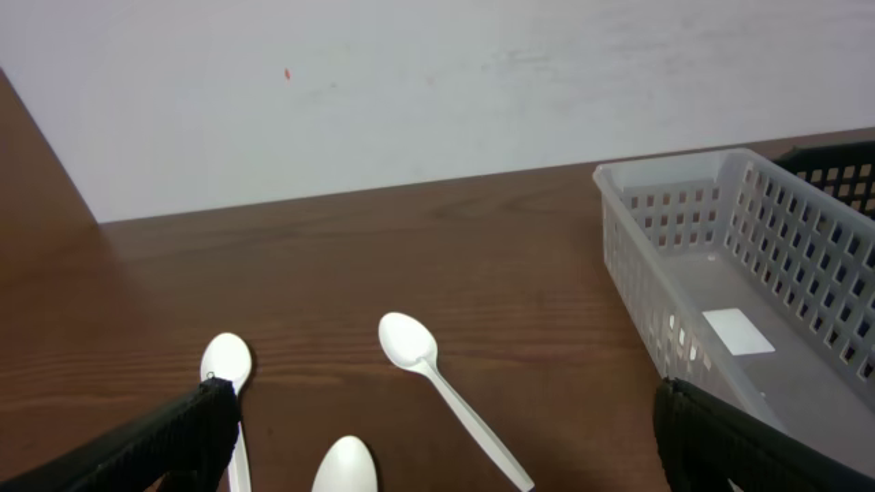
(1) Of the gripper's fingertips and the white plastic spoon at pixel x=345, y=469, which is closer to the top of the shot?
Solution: the gripper's fingertips
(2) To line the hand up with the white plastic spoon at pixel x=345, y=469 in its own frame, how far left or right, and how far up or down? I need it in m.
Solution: 0.054 metres left and 0.156 metres down
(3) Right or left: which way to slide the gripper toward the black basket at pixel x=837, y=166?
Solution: right
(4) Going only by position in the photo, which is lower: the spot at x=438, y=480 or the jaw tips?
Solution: the spot at x=438, y=480
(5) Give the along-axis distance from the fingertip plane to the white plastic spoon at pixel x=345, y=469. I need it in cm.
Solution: 10.2 centimetres
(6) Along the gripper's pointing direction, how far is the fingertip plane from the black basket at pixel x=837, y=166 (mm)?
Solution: 268 millimetres
